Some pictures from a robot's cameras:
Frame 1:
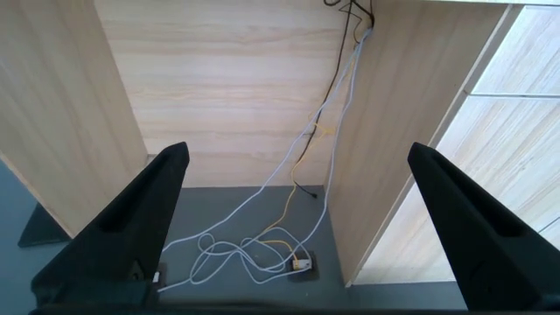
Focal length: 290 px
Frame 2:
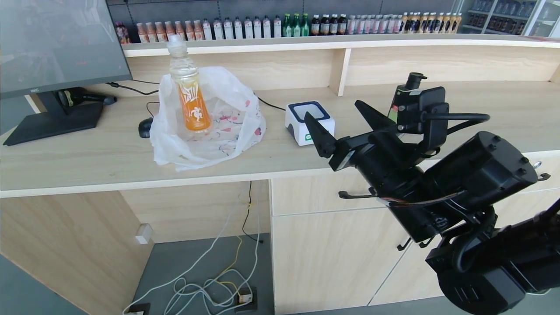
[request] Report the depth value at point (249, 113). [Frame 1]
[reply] Roughly 1.027 meters.
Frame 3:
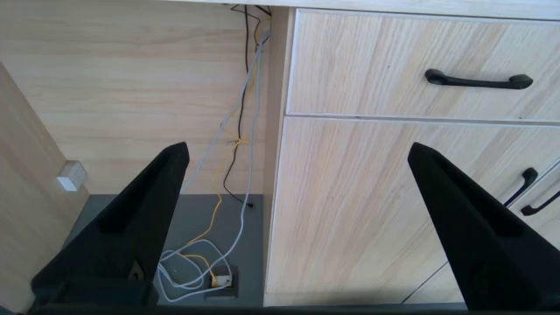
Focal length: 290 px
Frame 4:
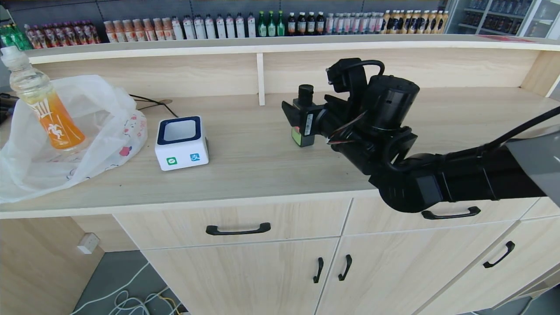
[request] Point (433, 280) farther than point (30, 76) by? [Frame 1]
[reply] Roughly 0.462 meters.
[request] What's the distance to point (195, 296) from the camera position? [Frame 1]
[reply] Roughly 1.028 meters.
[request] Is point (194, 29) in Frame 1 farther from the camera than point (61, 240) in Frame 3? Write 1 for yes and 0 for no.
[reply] 0
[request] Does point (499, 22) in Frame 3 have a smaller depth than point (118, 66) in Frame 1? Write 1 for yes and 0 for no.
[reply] 1
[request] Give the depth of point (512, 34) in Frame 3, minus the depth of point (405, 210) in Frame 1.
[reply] -0.379 meters.
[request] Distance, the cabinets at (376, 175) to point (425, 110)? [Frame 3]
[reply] Roughly 0.125 meters.
